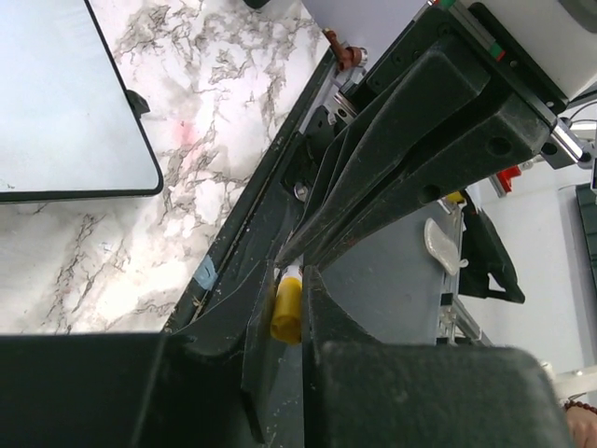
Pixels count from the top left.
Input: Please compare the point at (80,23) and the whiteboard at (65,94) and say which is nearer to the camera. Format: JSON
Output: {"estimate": "whiteboard at (65,94)"}
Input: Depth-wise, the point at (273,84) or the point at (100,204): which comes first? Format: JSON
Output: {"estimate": "point at (100,204)"}
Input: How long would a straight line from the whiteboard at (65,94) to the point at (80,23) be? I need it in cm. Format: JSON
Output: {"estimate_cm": 9.8}
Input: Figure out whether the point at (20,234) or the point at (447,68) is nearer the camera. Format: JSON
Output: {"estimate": "point at (447,68)"}
